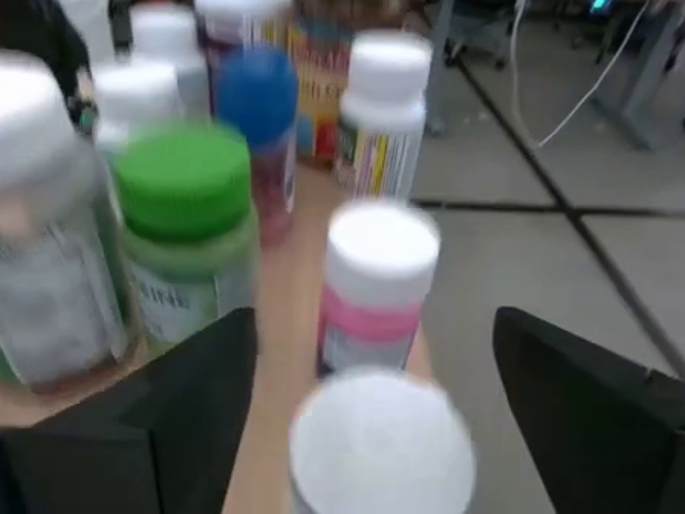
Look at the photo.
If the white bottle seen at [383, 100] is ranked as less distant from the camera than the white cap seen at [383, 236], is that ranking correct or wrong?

wrong

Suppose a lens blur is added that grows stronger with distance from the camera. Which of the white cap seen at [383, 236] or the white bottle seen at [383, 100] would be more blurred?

the white bottle

